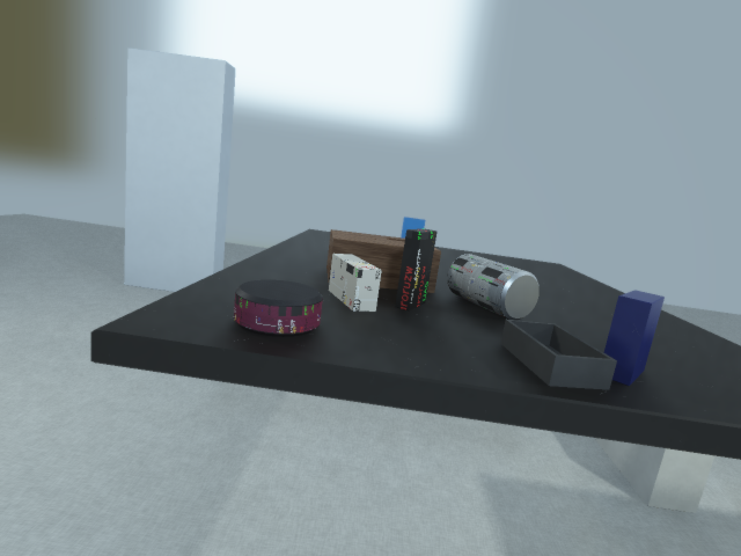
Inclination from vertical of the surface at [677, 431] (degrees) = 0
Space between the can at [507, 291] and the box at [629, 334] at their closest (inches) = 5.1
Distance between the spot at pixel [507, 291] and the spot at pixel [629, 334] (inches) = 6.6
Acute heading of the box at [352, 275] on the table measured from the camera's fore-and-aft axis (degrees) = 25
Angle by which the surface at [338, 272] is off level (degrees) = 90
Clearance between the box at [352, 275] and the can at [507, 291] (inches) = 5.8
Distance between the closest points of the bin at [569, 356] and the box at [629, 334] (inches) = 0.4
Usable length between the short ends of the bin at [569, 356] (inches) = 3.6
